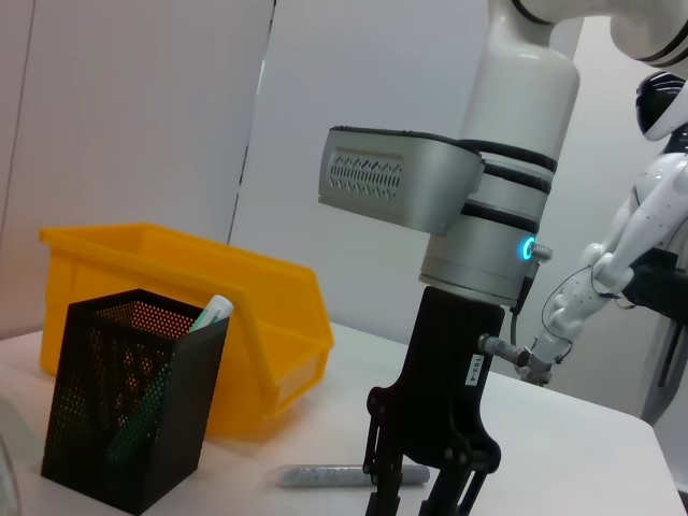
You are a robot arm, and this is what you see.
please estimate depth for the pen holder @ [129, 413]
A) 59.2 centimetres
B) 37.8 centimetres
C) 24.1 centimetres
B

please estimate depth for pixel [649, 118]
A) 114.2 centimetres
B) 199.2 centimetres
B

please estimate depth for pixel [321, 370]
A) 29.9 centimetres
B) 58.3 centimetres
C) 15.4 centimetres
B

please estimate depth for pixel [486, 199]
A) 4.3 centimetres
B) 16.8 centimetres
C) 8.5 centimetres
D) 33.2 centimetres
D

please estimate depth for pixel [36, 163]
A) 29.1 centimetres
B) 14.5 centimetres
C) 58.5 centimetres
C

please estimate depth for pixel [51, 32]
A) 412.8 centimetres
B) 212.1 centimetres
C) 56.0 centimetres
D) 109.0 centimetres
C

